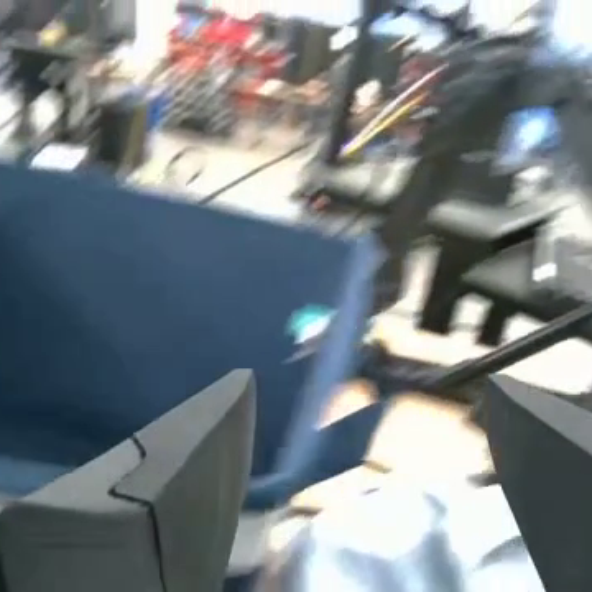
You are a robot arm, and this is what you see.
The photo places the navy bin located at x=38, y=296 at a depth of 0.430 m.
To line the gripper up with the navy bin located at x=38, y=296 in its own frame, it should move 0.242 m left and 0.088 m down.
